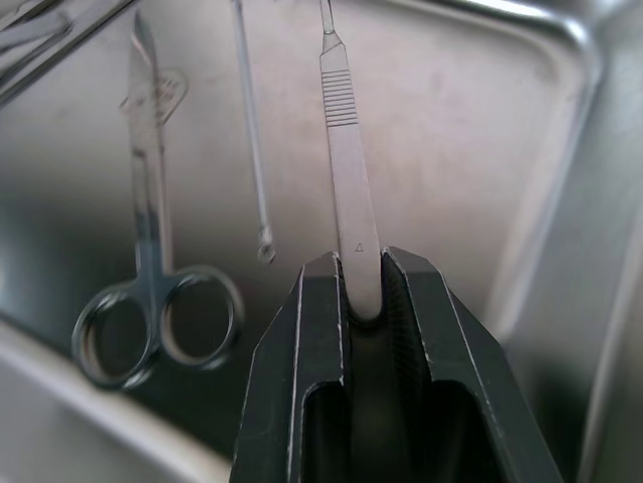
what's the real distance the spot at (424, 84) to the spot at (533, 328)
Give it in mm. 88 millimeters
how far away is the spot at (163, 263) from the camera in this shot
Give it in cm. 11.7 centimeters
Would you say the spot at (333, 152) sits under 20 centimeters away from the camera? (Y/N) Y
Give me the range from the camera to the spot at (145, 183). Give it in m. 0.132 meters
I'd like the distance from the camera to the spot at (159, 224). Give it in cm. 12.3 centimeters
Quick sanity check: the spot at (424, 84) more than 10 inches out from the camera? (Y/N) N
